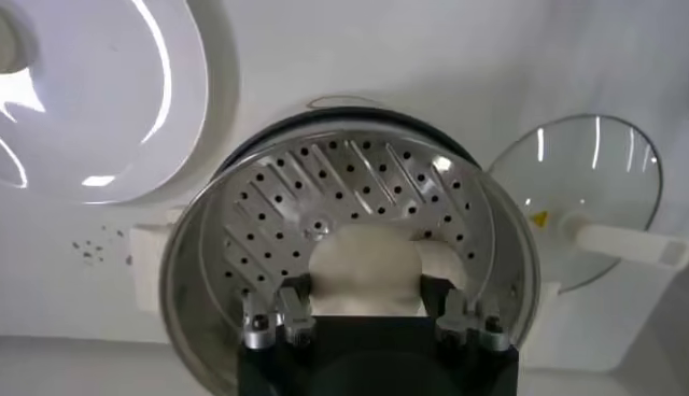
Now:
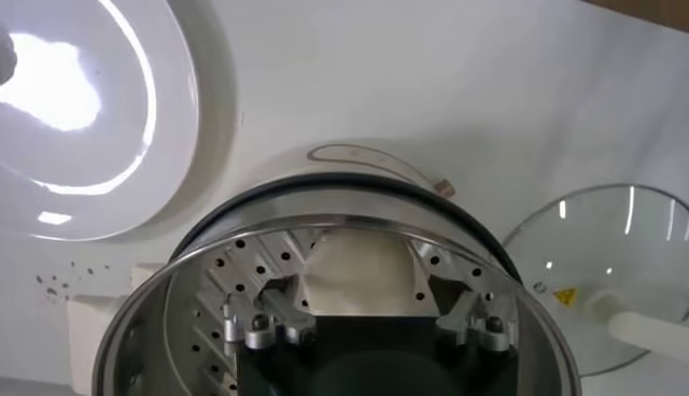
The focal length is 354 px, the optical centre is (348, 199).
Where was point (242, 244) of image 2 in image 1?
[261, 178]
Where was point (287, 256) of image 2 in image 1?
[300, 185]
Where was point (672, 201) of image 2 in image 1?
[631, 129]
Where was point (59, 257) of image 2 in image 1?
[94, 220]
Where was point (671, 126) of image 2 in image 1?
[626, 60]
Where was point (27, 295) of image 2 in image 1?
[69, 256]
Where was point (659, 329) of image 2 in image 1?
[619, 238]
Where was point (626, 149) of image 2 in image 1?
[587, 84]
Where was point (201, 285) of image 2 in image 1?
[230, 218]
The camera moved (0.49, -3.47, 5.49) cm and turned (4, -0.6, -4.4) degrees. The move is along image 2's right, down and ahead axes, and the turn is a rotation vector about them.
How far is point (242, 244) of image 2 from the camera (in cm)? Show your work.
In image 1: (261, 178)
Lens distortion: small
Without the rotation = (261, 178) rotated by (-4, 0.6, 4.4) degrees = (266, 196)
Shift in y = 196 - 244 = -48 px
Pixels from centre = 196 - 199 = -3 px
Depth = (focal length · move down - pixels from centre · move ahead) / shift = (354 · (-3.47) - (-3) · 5.49) / (-48) = (-1228.38 - (-16.47)) / (-48) = -1211.91 / (-48) = 25.2 cm
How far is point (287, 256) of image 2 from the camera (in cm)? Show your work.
In image 1: (300, 185)
Lens distortion: small
Without the rotation = (300, 185) rotated by (-4, 0.6, 4.4) degrees = (304, 206)
Shift in y = 206 - 256 = -50 px
Pixels from centre = 206 - 199 = 7 px
Depth = (focal length · move down - pixels from centre · move ahead) / shift = (354 · (-3.47) - 7 · 5.49) / (-50) = (-1228.38 - 38.43) / (-50) = -1266.81 / (-50) = 25.3 cm
